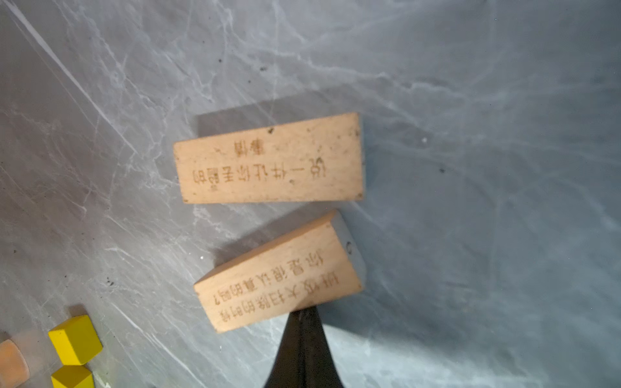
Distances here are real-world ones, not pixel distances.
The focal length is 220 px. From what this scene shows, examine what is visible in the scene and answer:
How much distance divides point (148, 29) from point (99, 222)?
0.118 meters

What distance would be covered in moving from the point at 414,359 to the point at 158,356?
164mm

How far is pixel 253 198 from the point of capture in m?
0.080

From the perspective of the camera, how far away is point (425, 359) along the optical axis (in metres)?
0.084

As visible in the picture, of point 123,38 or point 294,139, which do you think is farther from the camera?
point 123,38

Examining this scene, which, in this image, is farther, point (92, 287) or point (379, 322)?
point (92, 287)

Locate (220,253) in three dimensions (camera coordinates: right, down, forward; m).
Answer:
(-0.043, 0.031, 0.111)

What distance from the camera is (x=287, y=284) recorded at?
8.2 centimetres

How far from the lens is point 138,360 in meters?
0.161

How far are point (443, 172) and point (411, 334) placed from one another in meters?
0.060

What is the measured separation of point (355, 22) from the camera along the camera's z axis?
2.79 inches

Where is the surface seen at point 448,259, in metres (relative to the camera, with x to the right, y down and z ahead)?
(0.050, 0.023, 0.075)

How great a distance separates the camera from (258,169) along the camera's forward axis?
77mm

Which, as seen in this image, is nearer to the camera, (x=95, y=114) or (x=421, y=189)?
(x=421, y=189)

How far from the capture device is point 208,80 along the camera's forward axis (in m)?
0.094

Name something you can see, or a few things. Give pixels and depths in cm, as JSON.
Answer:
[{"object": "angled plank", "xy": [280, 272], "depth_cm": 8.1}]

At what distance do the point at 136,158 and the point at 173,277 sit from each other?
6.6 cm

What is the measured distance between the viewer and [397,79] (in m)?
0.070
